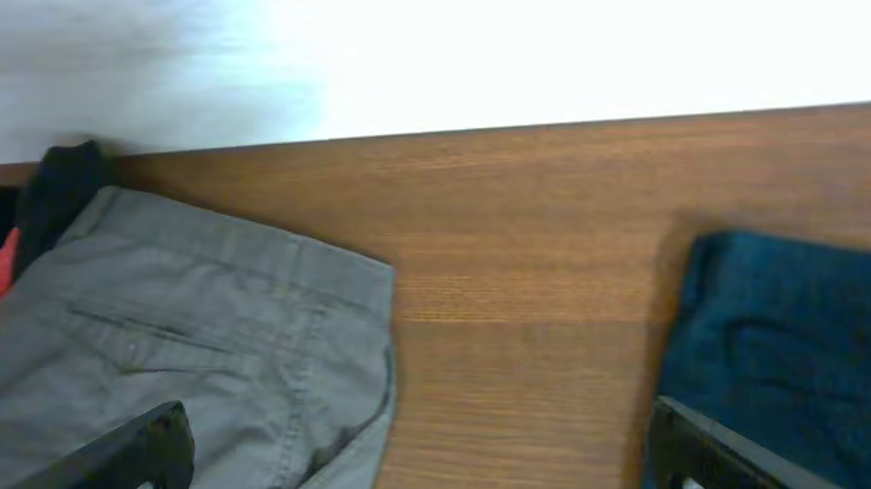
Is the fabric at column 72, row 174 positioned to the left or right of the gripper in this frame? Left.
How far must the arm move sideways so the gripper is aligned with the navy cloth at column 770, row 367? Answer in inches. 8.6 inches right.
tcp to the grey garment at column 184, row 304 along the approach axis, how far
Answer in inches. About 8.7 inches.
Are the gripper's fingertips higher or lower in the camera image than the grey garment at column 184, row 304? Lower.
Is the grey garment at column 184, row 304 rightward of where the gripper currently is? No.
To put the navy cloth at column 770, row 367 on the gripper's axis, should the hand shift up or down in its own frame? Down.
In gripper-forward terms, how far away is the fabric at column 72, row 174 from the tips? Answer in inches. About 11.1 inches.
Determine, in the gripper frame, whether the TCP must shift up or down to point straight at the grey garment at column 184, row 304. Down.
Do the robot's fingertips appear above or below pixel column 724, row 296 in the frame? Below.
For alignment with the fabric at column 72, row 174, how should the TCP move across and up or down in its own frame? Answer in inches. 10.7 inches left and 1.1 inches down.
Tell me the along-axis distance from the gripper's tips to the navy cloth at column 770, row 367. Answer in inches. About 6.3 inches.
